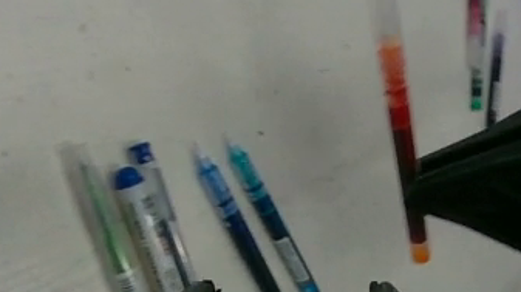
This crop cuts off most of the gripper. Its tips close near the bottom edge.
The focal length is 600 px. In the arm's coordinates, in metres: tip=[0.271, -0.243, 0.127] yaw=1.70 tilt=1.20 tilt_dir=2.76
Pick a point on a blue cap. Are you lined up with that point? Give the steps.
Blue cap: at (125, 178)
Going straight down, the gripper lands at: (49, 273)
Gap right in the picture ≈ 0.026 m
Gap up in the picture ≈ 0.038 m
Picture right, in the arm's axes = (cos(yaw), sin(yaw)) = (cos(1.70), sin(1.70)) = (-0.129, 0.992)
Picture up, in the arm's axes = (-sin(yaw), cos(yaw)) = (-0.992, -0.129)
Move = gap right × picture right + gap up × picture up = 0.026 × (-0.129, 0.992) + 0.038 × (-0.992, -0.129) = (-0.041, 0.021) m
Goal = tip + move = (0.271, -0.243) + (-0.041, 0.021) = (0.230, -0.222) m
Length of the move = √((-0.041)² + 0.021²) = 0.046 m
Lined up (within 0.02 m)? 0.046 ≥ 0.02, so no
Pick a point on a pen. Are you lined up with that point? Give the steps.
Pen: at (246, 170)
Going straight down, the gripper lands at: (49, 273)
Gap right in the picture ≈ 0.096 m
Gap up in the picture ≈ 0.049 m
Picture right, in the arm's axes = (cos(yaw), sin(yaw)) = (cos(1.70), sin(1.70)) = (-0.129, 0.992)
Picture up, in the arm's axes = (-sin(yaw), cos(yaw)) = (-0.992, -0.129)
Move = gap right × picture right + gap up × picture up = 0.096 × (-0.129, 0.992) + 0.049 × (-0.992, -0.129) = (-0.061, 0.089) m
Goal = tip + move = (0.271, -0.243) + (-0.061, 0.089) = (0.210, -0.154) m
Length of the move = √((-0.061)² + 0.089²) = 0.108 m
Lined up (within 0.02 m)? 0.108 ≥ 0.02, so no
